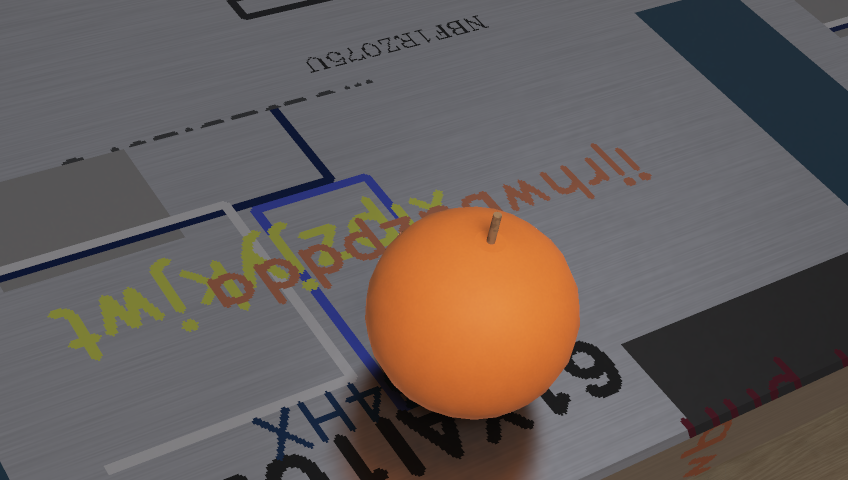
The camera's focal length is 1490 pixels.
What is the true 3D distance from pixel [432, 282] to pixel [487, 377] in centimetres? roughly 3.0 centimeters
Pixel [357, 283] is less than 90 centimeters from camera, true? yes
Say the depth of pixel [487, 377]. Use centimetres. roughly 40.7 centimeters
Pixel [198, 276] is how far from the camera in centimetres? roughly 46.6 centimeters
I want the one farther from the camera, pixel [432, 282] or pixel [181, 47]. pixel [181, 47]
